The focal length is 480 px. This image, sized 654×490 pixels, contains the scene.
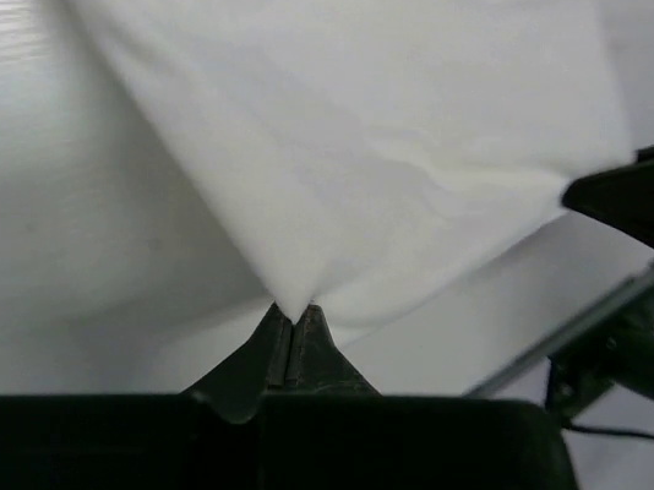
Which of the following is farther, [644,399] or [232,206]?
[644,399]

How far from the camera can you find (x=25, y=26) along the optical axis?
165 mm

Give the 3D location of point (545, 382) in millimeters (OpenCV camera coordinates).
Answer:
(209, 132, 459)

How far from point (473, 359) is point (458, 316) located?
50 millimetres

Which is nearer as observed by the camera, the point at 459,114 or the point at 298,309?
the point at 298,309

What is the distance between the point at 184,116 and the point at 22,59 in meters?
0.058

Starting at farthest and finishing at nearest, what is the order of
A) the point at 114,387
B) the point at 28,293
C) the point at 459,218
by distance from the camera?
1. the point at 459,218
2. the point at 114,387
3. the point at 28,293

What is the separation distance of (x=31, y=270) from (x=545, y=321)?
1.322 ft

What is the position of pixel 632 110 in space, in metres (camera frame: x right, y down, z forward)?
(0.264, -0.116, 0.422)

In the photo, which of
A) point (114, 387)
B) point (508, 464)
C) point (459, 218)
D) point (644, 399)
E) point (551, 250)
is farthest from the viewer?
point (644, 399)

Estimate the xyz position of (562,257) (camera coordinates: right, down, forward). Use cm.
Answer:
(20.4, 1.1, 41.9)

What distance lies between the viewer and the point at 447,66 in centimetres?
26.3

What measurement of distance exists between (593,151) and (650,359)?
0.301 metres

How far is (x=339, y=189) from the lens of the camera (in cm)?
23.7

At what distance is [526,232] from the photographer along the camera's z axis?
0.255m

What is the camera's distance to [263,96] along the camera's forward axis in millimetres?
214

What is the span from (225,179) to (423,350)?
200mm

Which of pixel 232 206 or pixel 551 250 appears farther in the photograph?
pixel 551 250

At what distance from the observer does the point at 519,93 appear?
27.9 centimetres

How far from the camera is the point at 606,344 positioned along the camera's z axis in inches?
19.05

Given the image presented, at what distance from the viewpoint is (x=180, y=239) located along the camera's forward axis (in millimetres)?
216

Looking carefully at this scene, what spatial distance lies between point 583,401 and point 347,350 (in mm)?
347

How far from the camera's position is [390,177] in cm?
24.5
